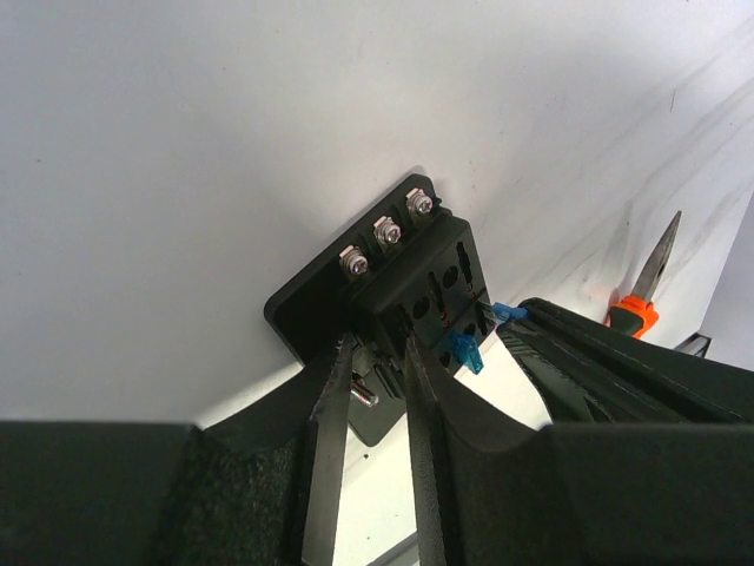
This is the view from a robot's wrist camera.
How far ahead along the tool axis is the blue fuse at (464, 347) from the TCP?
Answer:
0.008 meters
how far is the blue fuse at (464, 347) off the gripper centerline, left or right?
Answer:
0.038 meters to the right
